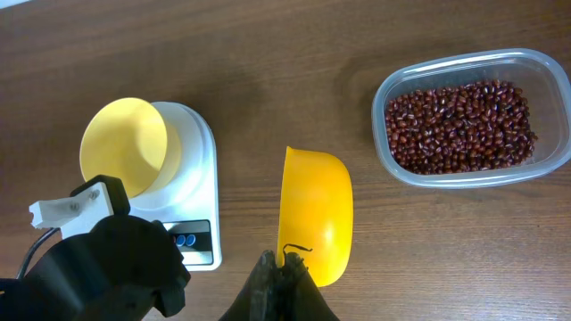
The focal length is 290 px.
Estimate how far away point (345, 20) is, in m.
0.383
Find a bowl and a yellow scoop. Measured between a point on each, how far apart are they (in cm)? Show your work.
Bowl: at (524, 67), depth ≈ 26.3 cm
Yellow scoop: at (316, 205), depth ≈ 11.1 cm
Gap in the image plane ≈ 23.2 cm
Depth gap = 26.3 - 11.1 = 15.2 cm
Distance = √(gap in the image plane² + depth gap²) = √(23.2² + 15.2²) = 27.7 cm
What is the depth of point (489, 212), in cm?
30.6
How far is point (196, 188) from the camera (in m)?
0.363
